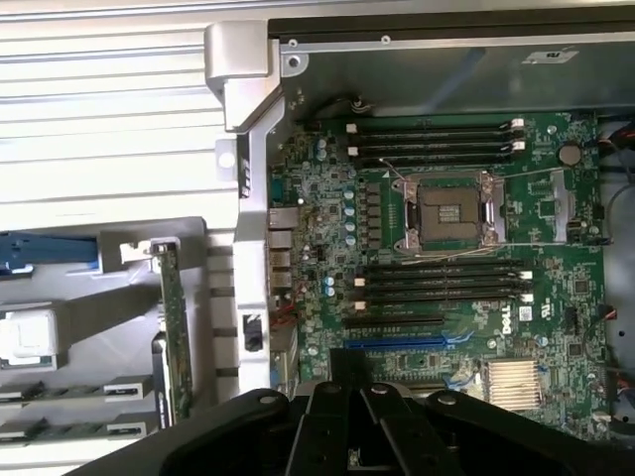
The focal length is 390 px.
Operator: how far away is the processor socket at <448, 213> from the green motherboard at <556, 327>
Robot: 0.145 m
Operator: how far away is the spot at pixel <81, 26> from the spot at pixel <466, 407>
Robot: 0.472 m
Operator: how far away is the spot at pixel <333, 208> from the spot at pixel <282, 278>
Robot: 0.078 m
Operator: how far away is the spot at pixel <349, 284> from the spot at pixel <265, 91>
Robot: 0.199 m
Operator: What's the range from the camera to the green motherboard at <556, 327>?
Robot: 0.356 m
Operator: Could you estimate how far the spot at pixel <349, 284> is from the camera?
Robot: 0.359 m
Operator: Camera-to-spot at pixel <282, 278> range?
Robot: 0.345 m
